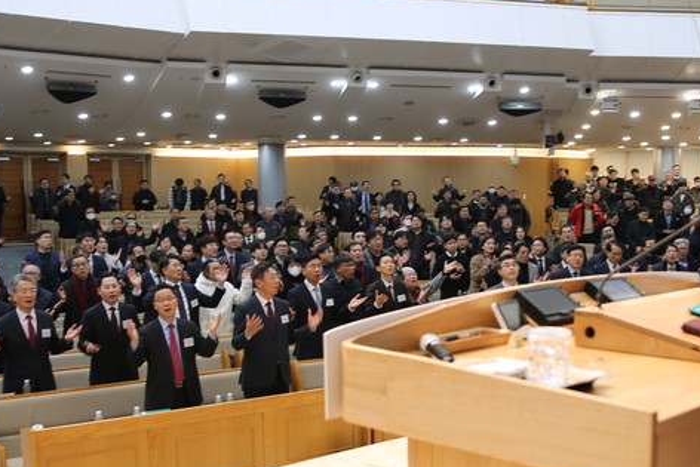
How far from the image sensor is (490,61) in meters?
13.6

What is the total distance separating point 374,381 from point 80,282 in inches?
271

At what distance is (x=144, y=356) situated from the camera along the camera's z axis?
6.09 meters

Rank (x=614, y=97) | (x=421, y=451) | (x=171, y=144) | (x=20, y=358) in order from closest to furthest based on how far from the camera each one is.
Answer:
(x=421, y=451) → (x=20, y=358) → (x=614, y=97) → (x=171, y=144)

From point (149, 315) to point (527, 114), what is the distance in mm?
11440

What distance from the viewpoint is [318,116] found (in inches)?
673

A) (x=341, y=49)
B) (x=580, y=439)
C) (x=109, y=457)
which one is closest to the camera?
(x=580, y=439)

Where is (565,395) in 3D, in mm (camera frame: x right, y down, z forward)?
(331, 248, 1237)

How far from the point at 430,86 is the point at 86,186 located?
6.88 metres

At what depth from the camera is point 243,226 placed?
13.5m

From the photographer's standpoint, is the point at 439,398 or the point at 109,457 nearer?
the point at 439,398

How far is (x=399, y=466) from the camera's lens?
444cm

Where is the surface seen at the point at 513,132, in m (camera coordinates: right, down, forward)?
(3.97, -2.42, 19.83)

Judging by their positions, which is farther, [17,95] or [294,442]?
[17,95]

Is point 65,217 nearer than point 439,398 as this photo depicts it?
No

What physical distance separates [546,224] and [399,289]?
43.6ft

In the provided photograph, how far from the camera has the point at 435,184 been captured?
80.6 feet

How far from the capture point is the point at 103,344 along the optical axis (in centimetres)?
597

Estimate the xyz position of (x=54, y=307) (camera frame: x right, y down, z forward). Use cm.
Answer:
(-265, 68, 765)

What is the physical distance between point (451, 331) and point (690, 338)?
1.67 feet

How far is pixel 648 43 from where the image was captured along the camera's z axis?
13553mm

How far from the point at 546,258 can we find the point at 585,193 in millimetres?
3878

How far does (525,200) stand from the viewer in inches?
974
